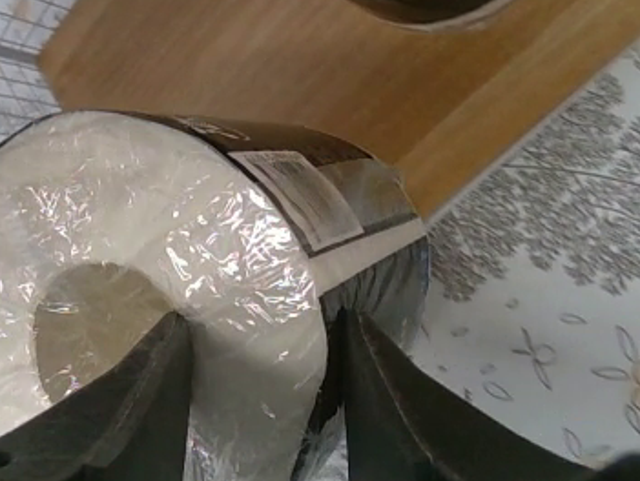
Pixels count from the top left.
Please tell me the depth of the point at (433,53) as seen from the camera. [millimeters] Somewhere near 244 mm.
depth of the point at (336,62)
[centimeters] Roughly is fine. 26 cm, roughly.
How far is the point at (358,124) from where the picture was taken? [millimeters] About 258 mm.
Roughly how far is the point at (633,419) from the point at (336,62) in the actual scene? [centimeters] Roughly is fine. About 16 cm apart.
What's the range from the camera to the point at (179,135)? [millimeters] Depth: 137 mm.
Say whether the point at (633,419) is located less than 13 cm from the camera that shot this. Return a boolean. False
